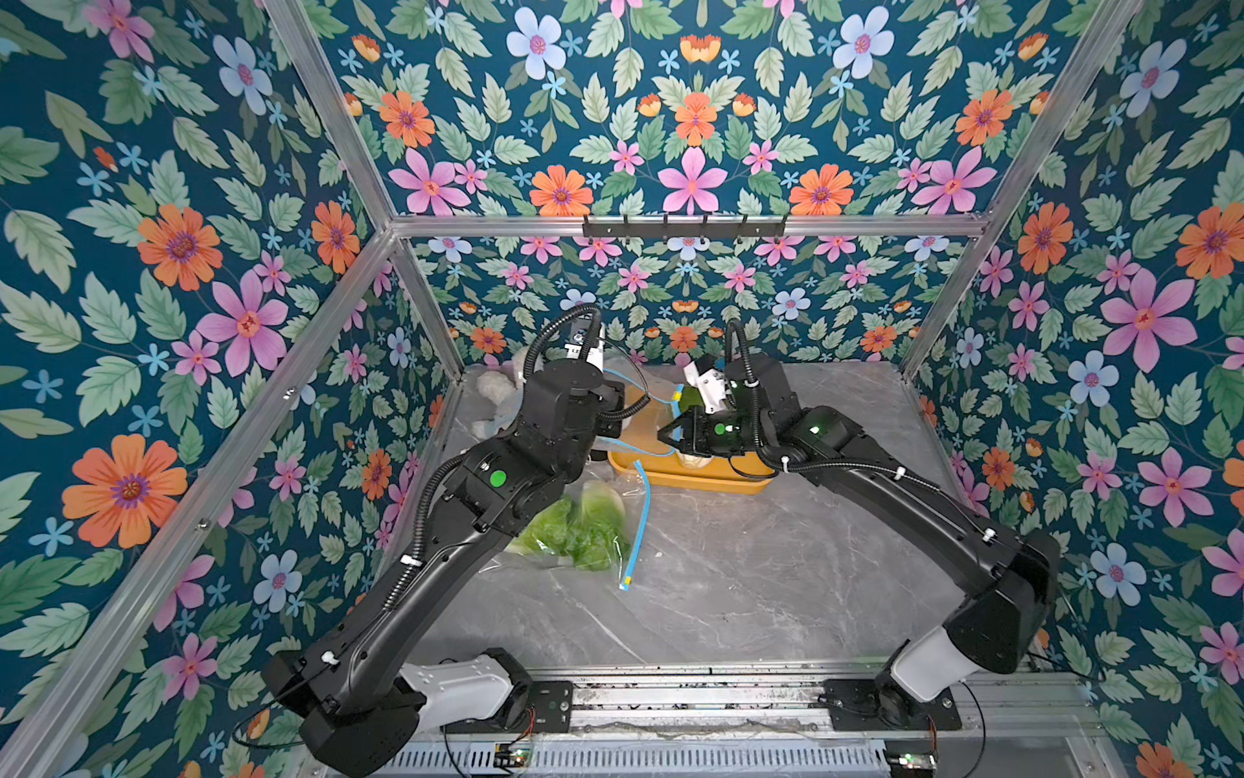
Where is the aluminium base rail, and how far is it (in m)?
(711, 708), 0.762 m
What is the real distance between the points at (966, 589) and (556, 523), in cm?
62.7
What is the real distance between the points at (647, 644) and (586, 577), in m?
0.17
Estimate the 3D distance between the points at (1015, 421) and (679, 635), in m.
0.75
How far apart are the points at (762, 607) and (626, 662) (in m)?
0.26
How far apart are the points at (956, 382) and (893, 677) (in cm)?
71.8
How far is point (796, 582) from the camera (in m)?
0.89
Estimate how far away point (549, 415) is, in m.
0.43
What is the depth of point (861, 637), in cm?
82.1
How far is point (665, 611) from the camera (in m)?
0.85
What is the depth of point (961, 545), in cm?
44.8
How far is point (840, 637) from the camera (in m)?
0.82
